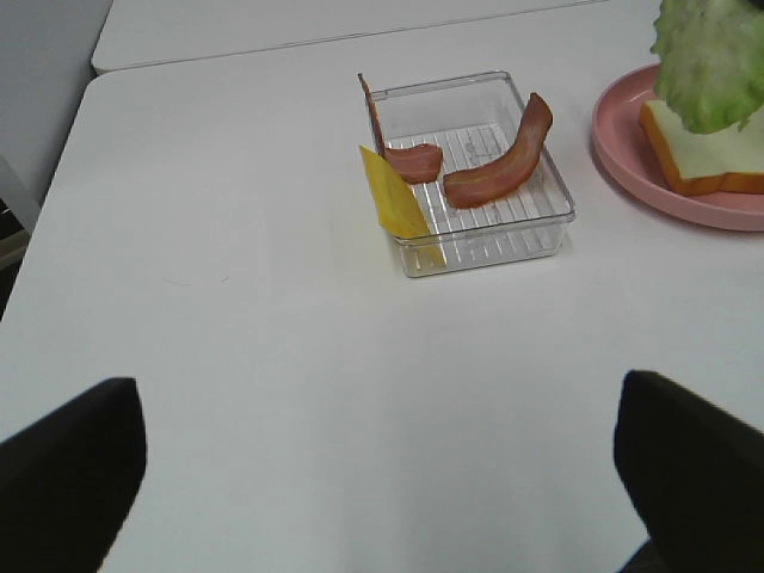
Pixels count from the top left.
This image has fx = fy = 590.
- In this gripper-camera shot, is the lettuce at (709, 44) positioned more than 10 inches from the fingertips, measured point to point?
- yes
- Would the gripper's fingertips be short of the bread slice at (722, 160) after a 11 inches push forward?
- yes
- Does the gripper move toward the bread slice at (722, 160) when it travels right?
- yes
